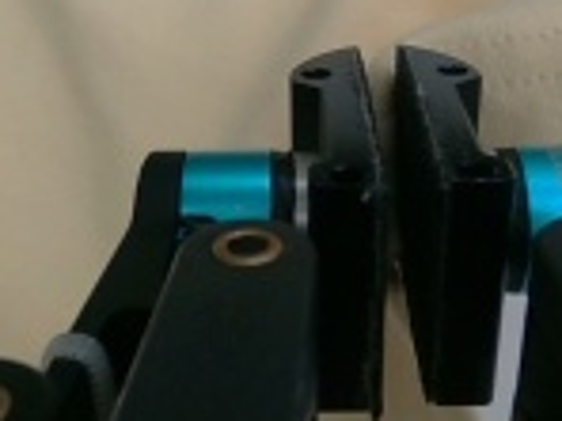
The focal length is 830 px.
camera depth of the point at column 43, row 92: 7 inches
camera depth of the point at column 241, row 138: 6 inches
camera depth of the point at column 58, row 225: 6 inches
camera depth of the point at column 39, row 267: 6 inches
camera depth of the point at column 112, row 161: 6 inches
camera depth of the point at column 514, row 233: 4 inches
